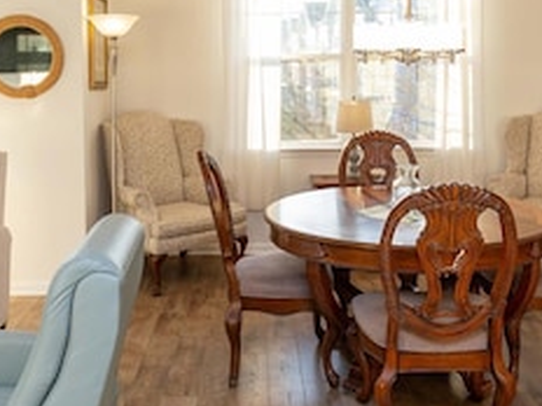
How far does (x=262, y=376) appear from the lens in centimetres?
441

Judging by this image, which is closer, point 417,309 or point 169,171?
point 417,309

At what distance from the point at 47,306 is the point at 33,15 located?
3998 millimetres

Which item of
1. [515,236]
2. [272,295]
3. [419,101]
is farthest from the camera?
[419,101]

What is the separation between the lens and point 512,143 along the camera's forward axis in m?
7.04

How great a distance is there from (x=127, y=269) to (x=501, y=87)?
17.1 feet

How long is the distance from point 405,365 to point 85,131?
3294 millimetres

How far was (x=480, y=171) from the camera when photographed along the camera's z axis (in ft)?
23.4

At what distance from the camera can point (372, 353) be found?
355 cm

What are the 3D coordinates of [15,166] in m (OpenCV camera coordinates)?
(-1.55, -0.22, 6.07)

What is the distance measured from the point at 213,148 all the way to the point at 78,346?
4855mm

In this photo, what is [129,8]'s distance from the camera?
7.08m

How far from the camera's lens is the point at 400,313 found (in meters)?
3.34

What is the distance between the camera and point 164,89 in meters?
7.14

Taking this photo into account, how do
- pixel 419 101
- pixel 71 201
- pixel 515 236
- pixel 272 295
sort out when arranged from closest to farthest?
pixel 515 236, pixel 272 295, pixel 71 201, pixel 419 101

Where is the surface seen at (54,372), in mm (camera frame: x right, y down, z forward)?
(-507, 397, 2348)

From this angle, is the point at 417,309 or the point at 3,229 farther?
the point at 3,229

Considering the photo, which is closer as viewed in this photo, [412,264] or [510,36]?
[412,264]

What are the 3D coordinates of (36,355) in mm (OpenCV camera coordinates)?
(-552, 359, 2352)

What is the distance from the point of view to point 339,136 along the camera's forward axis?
7191mm

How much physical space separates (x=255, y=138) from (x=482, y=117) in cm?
161

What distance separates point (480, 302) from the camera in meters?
3.52

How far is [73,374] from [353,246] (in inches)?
57.7
